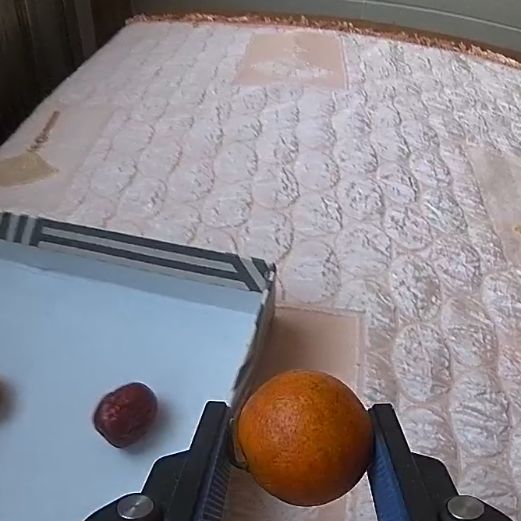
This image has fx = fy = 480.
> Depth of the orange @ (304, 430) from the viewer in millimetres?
99 millimetres
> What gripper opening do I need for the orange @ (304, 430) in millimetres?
31 millimetres
